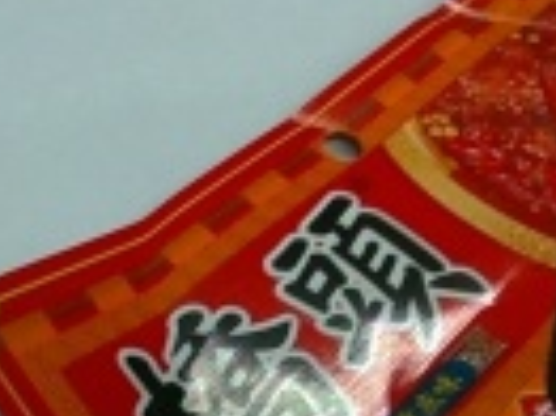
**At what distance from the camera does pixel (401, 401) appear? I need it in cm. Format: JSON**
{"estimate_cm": 14.6}

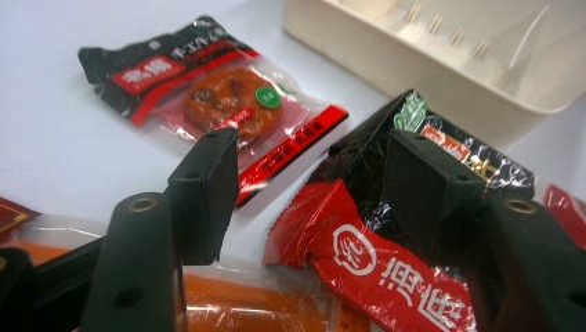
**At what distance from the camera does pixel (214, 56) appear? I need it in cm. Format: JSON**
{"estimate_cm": 22.5}

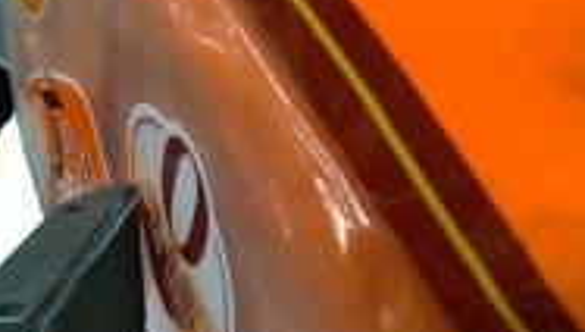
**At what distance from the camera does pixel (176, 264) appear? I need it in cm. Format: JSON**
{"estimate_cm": 9.8}

